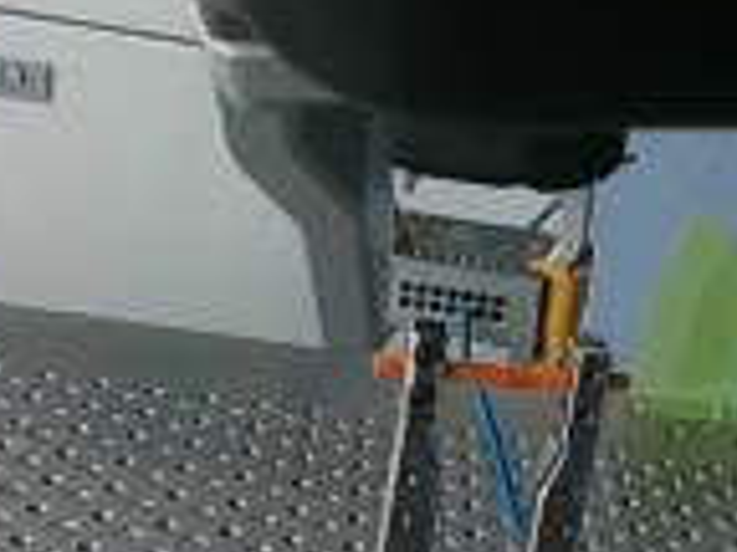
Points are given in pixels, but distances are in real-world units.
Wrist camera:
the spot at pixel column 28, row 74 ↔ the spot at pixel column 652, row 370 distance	573 mm
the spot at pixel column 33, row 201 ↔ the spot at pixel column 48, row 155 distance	36 mm
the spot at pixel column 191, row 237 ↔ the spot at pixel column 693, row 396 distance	536 mm
